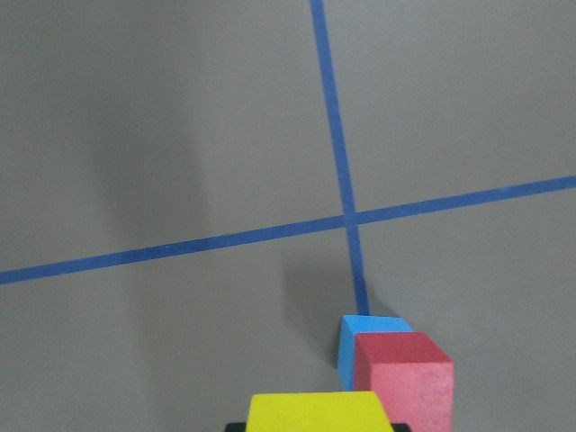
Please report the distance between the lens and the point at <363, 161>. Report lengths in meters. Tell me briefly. The camera is separated from the point at <363, 161> by 0.324 meters.
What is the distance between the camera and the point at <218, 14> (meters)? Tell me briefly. The camera sees the point at <218, 14> at a depth of 0.309 meters.
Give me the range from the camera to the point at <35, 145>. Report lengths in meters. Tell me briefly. The camera sees the point at <35, 145> at a depth of 0.316 meters.
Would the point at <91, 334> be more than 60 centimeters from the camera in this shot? No
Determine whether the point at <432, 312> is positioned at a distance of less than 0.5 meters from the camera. Yes
